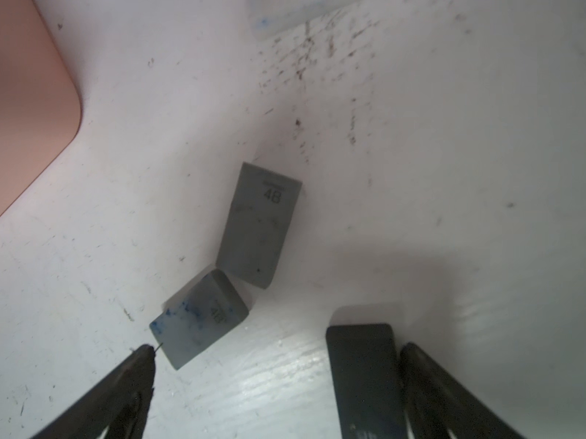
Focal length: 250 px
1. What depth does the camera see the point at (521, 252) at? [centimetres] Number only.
9.1
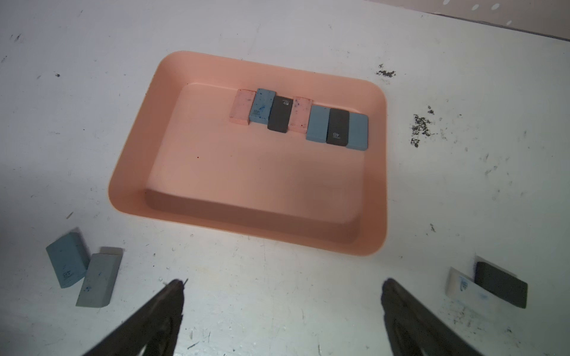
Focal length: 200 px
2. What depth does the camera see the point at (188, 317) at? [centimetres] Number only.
19.8
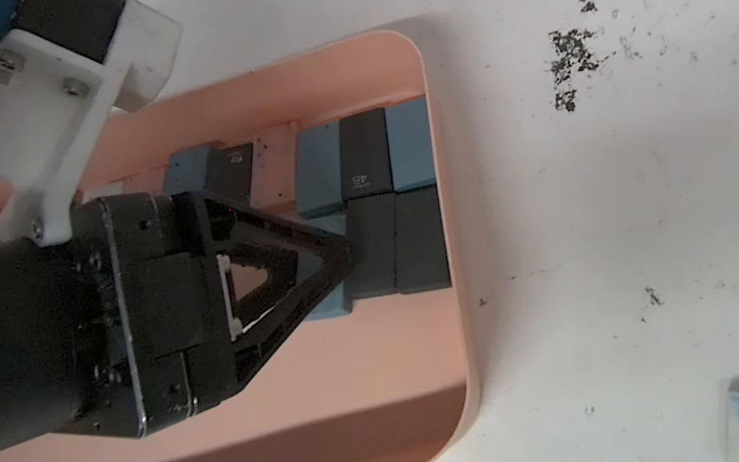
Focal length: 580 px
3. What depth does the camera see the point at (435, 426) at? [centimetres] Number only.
26.1
